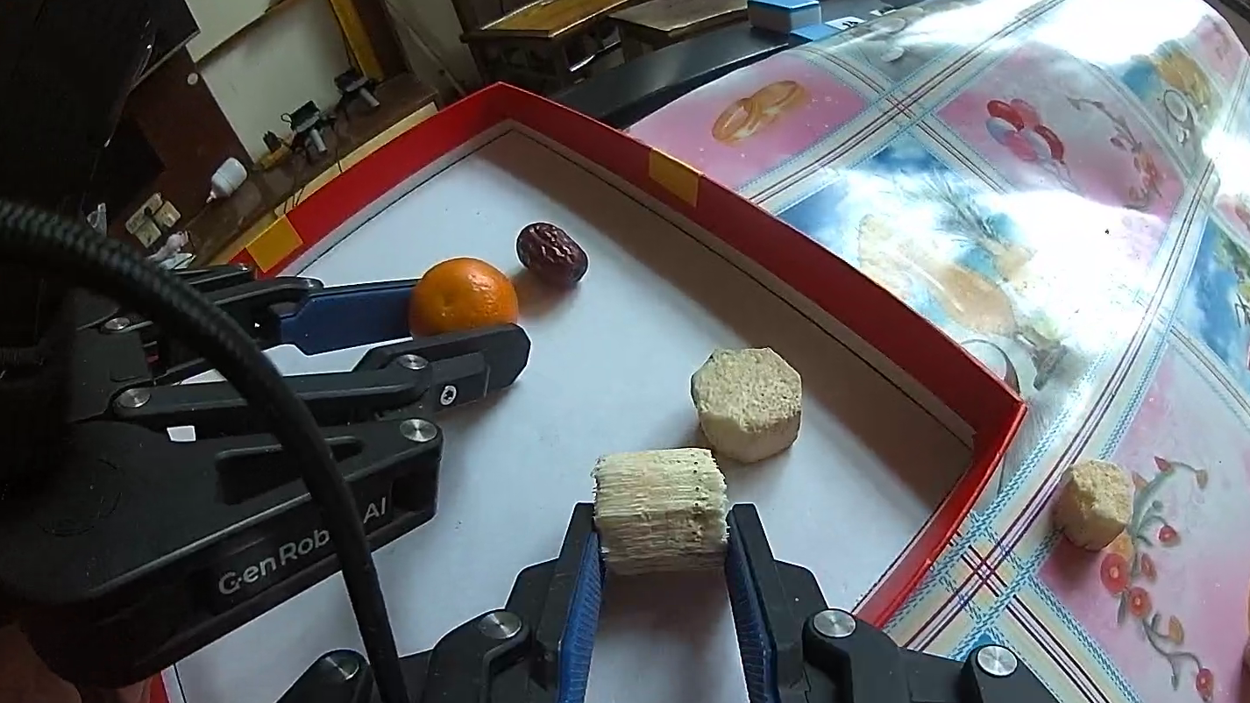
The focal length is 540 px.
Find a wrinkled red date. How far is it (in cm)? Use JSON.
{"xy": [551, 255], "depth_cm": 17.0}
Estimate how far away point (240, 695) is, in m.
0.112
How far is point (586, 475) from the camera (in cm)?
14.2
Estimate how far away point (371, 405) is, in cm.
9.4
